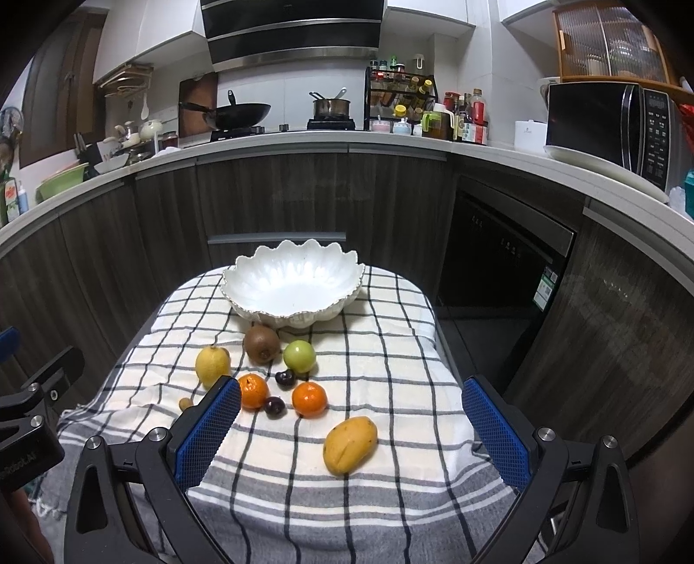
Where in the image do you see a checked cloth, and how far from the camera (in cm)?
(391,347), 43.6 cm

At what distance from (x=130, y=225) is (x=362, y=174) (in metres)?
1.039

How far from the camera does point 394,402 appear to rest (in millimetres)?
345

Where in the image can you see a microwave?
(607, 126)

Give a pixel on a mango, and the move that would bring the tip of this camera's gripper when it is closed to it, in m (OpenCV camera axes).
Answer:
(350, 445), offset (-0.002, 0.123, 0.131)

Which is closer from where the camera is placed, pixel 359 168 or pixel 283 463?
pixel 283 463

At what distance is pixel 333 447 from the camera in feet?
0.854

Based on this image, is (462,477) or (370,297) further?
(370,297)

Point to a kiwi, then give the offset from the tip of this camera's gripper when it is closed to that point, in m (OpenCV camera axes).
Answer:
(261,343), offset (-0.134, 0.030, 0.250)

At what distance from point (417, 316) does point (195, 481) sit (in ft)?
1.584

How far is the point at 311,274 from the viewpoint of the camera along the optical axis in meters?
0.611

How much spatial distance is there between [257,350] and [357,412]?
17.1 cm

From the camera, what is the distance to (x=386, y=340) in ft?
1.483

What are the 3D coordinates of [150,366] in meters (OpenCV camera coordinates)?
(-0.350, 0.118, 0.359)

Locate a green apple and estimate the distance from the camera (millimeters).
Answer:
(299,356), 367 millimeters

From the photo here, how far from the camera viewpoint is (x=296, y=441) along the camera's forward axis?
290 millimetres

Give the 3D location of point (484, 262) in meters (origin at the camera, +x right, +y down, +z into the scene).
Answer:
(0.390, -0.104, 0.708)

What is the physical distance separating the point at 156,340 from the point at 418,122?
50.14 inches

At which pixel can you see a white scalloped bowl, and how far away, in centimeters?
(295, 284), 58.7 centimeters

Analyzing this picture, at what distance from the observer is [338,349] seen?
1.421 feet

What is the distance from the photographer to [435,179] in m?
0.885

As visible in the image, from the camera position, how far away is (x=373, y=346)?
440 millimetres

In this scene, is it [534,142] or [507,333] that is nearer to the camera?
[507,333]
